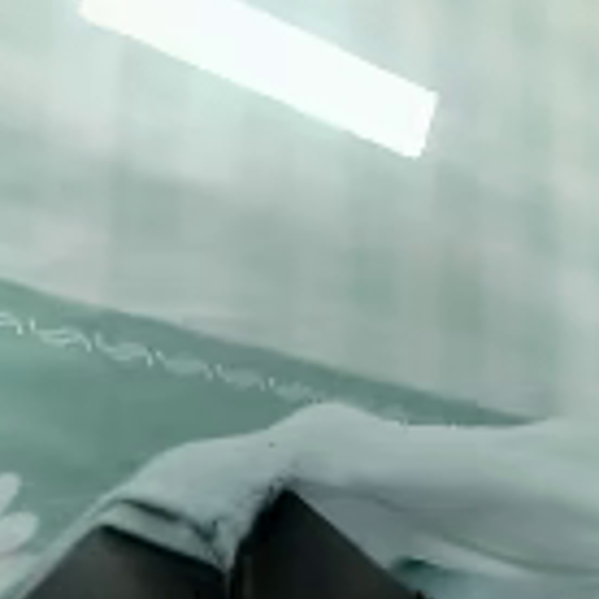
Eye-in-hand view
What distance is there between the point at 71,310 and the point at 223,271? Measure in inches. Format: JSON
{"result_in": 3.7}
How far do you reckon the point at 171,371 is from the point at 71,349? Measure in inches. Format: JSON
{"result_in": 2.1}
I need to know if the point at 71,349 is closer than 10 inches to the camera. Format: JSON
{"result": false}
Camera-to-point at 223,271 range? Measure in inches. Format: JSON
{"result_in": 21.3}
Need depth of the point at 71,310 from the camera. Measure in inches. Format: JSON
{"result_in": 18.8}
